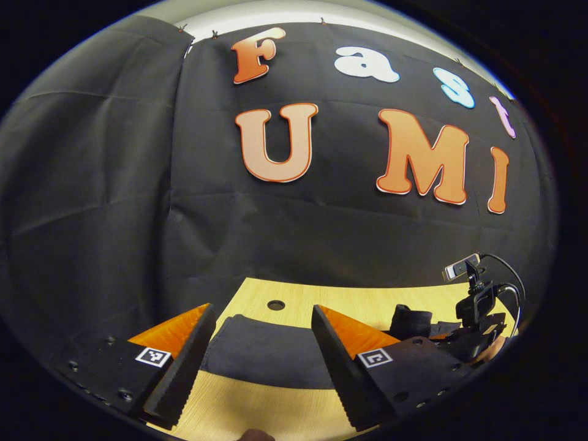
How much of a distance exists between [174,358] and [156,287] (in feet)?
2.41

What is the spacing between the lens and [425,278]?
0.65 metres

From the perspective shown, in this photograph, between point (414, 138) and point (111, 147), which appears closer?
point (111, 147)

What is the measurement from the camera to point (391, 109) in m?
0.48

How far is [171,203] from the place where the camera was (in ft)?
2.18

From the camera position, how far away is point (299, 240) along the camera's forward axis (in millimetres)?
686

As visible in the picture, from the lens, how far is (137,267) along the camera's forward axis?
49.7 centimetres

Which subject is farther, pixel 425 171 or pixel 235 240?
pixel 235 240

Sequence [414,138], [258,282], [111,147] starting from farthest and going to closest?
[258,282] > [414,138] > [111,147]

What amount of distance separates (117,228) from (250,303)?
51.4 cm

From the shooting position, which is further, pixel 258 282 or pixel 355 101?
pixel 258 282

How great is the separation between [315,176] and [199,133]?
0.46 m

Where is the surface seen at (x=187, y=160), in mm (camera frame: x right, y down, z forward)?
(-391, -263, 622)

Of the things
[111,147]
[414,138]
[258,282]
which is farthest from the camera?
[258,282]

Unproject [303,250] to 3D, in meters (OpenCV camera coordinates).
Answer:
(0.036, 0.123, 0.696)

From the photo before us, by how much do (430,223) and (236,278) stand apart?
0.80 m

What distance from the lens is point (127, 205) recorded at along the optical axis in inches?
17.76

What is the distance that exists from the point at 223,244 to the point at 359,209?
0.53m

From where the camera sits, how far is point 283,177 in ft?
2.08

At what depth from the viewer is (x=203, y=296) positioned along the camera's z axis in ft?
2.43

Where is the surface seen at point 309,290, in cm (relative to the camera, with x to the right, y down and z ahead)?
(6.1, 28.7, 67.0)

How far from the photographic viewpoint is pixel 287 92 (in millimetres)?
533

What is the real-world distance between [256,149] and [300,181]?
197 millimetres
